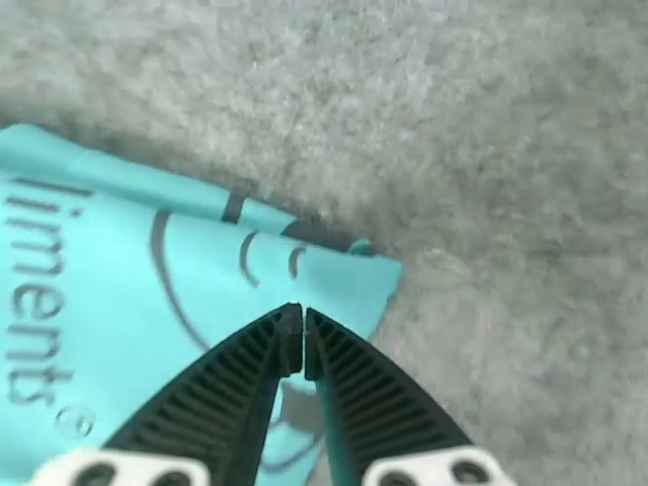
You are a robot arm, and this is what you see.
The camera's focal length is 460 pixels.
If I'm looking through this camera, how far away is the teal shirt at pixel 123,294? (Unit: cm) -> 12.8
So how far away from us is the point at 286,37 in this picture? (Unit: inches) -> 5.2
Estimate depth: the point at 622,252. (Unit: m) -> 0.155
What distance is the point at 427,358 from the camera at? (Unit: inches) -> 6.5
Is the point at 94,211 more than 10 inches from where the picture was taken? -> No
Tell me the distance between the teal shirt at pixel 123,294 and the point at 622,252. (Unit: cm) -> 15.9
